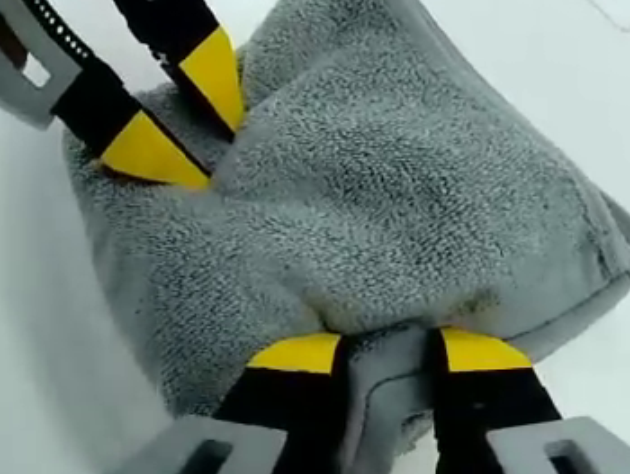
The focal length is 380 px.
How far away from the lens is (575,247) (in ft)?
0.331

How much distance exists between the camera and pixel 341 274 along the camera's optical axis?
0.114 meters

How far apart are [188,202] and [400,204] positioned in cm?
7.4

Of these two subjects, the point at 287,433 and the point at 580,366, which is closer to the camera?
the point at 287,433

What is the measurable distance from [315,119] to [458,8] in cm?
12.9

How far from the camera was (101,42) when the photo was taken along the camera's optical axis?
18.3 cm

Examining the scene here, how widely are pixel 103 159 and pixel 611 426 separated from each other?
22.6 cm

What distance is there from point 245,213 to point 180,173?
0.097ft

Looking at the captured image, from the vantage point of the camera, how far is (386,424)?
10.4 centimetres

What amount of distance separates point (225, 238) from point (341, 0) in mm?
96

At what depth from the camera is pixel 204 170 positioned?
138 mm

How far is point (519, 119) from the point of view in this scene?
0.111 m

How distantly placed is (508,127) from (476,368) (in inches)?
3.08

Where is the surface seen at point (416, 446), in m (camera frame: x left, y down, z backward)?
(-0.034, 0.081, -0.126)

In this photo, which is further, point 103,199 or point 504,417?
point 103,199

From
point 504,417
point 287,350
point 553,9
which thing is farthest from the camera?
point 553,9

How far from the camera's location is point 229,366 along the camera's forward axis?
113 millimetres

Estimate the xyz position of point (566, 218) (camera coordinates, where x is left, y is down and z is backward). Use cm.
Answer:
(-7.8, -0.3, -10.1)

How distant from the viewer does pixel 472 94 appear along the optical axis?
115 millimetres

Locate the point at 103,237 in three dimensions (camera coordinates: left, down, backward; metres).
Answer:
(0.080, 0.004, -0.129)

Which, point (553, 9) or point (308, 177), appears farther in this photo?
point (553, 9)

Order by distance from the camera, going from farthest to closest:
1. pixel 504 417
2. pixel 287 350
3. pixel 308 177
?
pixel 308 177 > pixel 287 350 > pixel 504 417

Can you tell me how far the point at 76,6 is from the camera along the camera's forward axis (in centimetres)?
19.6
